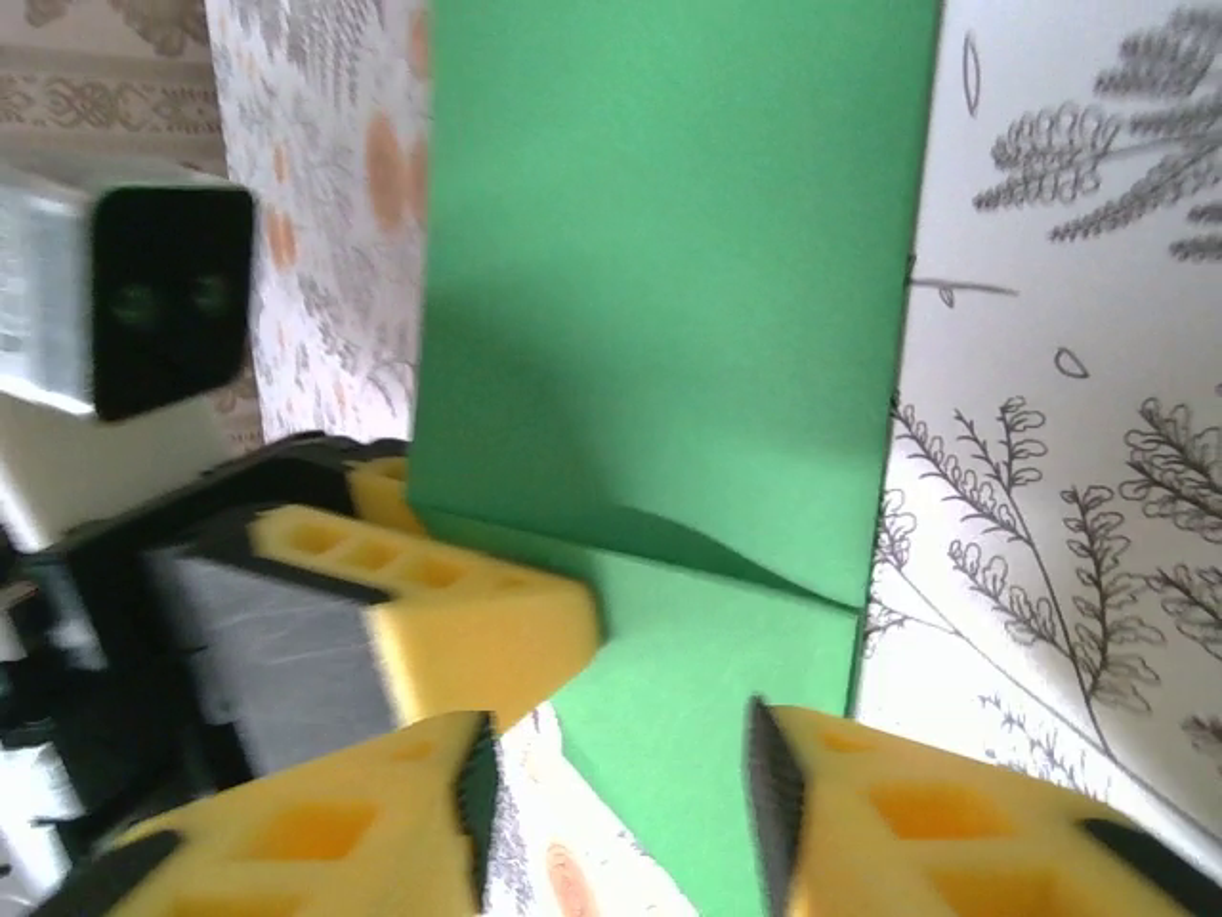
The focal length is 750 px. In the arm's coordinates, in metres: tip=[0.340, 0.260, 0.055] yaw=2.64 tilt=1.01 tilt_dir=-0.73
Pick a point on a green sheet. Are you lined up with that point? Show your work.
Green sheet: at (673, 186)
Where the gripper would land if it went straight down: (855, 645)
Error right in the picture: about -0.032 m
Error up in the picture: about 0.070 m
Picture right, in the arm's axes = (cos(yaw), sin(yaw)) = (cos(2.64), sin(2.64)) = (-0.877, 0.481)
Picture up, in the arm's axes = (-sin(yaw), cos(yaw)) = (-0.481, -0.877)
Move = error right * picture right + error up * picture up = -0.032 * (-0.877, 0.481) + 0.070 * (-0.481, -0.877) = (-0.006, -0.077) m
Target = tip + move = (0.340, 0.260) + (-0.006, -0.077) = (0.334, 0.183) m
Distance to move = sqrt((-0.006)^2 + (-0.077)^2) = 0.077 m
Lined up (within 0.02 m)? 0.077 >= 0.02, so no
